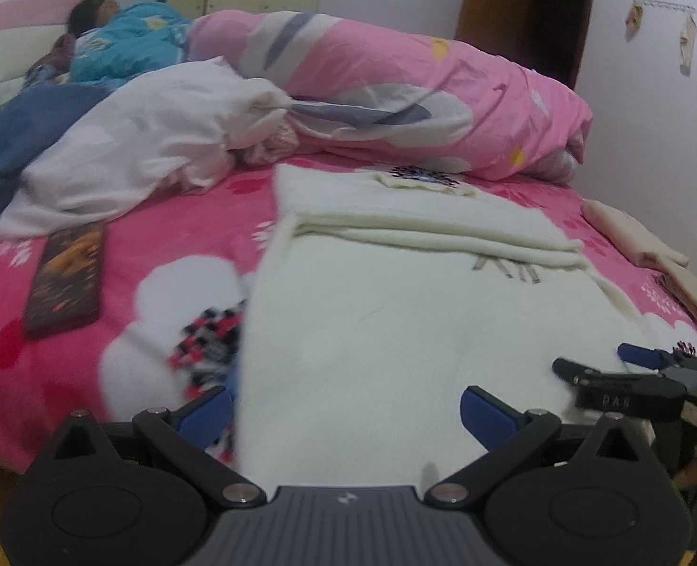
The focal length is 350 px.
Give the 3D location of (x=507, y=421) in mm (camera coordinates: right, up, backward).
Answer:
(51, -43, -99)

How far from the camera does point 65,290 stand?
22.9 cm

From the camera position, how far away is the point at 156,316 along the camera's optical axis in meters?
0.24

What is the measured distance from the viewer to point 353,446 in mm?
181

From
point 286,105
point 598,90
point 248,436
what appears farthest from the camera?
point 598,90

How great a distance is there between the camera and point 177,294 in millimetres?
259

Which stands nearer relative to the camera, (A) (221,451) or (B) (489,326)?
(A) (221,451)

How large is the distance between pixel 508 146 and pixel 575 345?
542mm

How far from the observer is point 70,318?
209 millimetres

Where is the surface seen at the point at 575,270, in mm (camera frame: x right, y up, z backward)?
(297, 21, -396)

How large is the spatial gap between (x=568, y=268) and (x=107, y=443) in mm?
488

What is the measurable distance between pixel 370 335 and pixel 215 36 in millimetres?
698

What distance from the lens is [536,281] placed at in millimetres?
351

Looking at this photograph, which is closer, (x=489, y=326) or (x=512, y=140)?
(x=489, y=326)

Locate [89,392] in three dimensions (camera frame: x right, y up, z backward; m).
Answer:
(-0.186, -0.075, -0.195)

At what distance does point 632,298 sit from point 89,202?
2.419 ft

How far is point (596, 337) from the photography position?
29.9 centimetres

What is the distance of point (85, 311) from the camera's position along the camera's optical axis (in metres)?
0.22

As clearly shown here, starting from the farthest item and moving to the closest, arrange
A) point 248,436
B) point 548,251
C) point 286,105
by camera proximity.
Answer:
point 286,105, point 548,251, point 248,436

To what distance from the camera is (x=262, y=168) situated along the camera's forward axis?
550 millimetres

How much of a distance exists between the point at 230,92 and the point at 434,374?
0.46 m

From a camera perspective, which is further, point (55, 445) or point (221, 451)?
point (221, 451)

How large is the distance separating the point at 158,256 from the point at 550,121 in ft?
3.24
